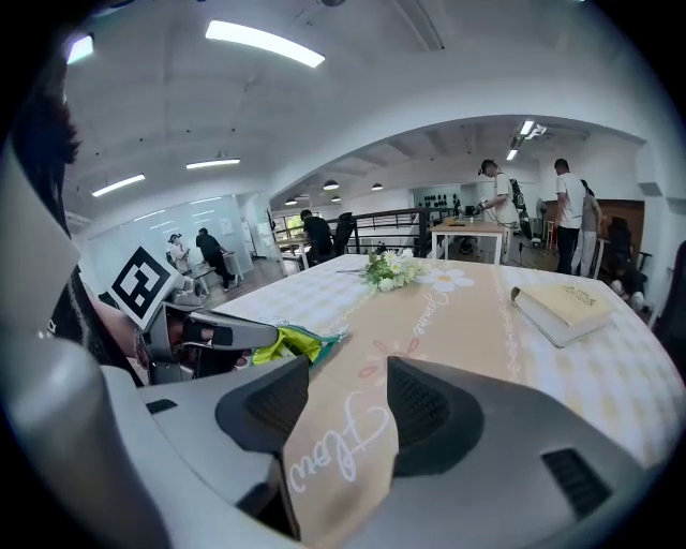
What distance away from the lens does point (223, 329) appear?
0.441 feet

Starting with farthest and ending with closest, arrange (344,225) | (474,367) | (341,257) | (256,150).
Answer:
(256,150), (344,225), (341,257), (474,367)

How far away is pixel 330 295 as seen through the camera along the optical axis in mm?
458

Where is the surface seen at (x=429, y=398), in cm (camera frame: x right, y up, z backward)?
(4.0, -5.8, -6.2)

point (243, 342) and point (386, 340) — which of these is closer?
point (243, 342)

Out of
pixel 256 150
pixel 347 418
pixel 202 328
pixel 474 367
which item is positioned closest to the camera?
pixel 202 328

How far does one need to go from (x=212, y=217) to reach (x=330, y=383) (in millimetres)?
5469

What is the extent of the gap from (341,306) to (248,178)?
5.614m

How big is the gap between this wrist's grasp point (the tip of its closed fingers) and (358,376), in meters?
0.127

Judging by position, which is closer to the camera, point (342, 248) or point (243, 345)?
point (243, 345)

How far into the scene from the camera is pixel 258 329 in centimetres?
16.4

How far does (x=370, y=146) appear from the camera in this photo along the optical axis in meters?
2.389

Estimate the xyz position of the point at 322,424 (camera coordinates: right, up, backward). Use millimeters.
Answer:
(-28, -164, -143)

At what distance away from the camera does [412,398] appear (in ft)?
0.246

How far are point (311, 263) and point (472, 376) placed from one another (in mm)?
2925

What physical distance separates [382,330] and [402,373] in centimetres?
20.3

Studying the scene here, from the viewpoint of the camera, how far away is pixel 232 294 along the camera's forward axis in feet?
9.990

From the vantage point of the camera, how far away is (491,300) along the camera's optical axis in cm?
29.3

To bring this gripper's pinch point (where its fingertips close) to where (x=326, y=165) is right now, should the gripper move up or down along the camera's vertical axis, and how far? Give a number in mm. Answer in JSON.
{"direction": "up", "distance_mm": 2499}

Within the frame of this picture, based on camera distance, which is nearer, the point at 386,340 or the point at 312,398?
the point at 312,398

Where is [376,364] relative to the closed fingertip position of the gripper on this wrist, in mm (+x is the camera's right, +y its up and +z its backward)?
(50, -72, -110)

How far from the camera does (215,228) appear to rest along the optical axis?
148.28 inches

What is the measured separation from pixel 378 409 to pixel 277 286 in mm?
551

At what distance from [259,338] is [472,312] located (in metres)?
0.370

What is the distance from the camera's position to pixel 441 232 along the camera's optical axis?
5.503 ft

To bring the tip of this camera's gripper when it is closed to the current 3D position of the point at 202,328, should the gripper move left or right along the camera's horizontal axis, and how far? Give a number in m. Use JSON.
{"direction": "left", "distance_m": 0.136}

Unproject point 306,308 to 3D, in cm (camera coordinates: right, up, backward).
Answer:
(-10.5, -7.8, -40.6)
